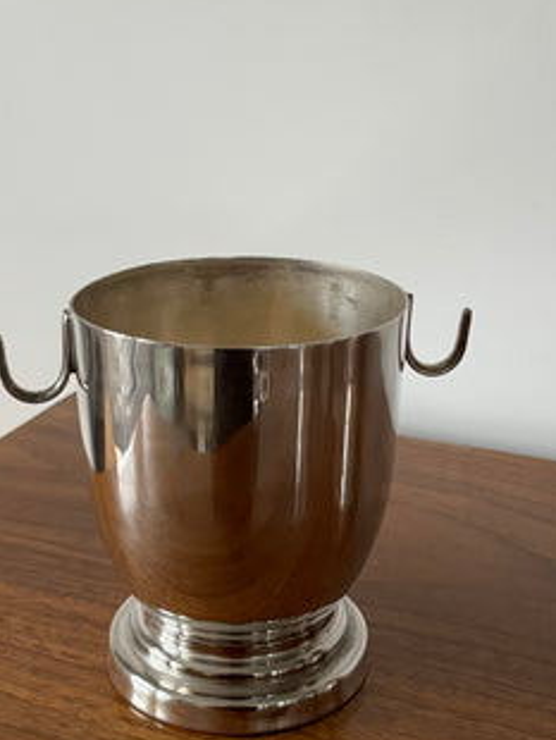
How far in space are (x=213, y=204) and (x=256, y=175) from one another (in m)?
0.04

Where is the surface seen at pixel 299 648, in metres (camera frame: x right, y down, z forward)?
(0.01, 0.12, 0.52)

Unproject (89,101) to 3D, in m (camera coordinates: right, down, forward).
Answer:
(-0.13, -0.18, 0.82)

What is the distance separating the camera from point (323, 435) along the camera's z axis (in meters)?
0.47

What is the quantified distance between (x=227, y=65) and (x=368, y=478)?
0.37m

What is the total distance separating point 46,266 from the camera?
0.88 metres

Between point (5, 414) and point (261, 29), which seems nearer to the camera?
point (261, 29)

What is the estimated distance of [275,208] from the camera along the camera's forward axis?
78cm

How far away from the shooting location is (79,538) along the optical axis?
644mm

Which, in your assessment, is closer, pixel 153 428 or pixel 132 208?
pixel 153 428

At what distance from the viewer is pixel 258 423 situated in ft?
1.51

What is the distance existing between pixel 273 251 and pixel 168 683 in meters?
0.36

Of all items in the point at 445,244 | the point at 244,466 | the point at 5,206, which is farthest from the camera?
the point at 5,206

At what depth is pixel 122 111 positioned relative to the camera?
0.81m

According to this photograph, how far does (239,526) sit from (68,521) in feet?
0.71

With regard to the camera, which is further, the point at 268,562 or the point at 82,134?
the point at 82,134

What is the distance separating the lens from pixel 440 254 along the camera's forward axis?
75cm

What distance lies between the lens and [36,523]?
0.66 metres

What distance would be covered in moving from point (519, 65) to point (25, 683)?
0.43m

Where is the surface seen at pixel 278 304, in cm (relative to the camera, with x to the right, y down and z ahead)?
(0, -3, 59)

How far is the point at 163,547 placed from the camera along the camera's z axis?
49 centimetres

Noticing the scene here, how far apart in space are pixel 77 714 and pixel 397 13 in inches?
17.4

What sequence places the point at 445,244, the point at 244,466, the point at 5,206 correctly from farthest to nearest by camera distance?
the point at 5,206 > the point at 445,244 > the point at 244,466
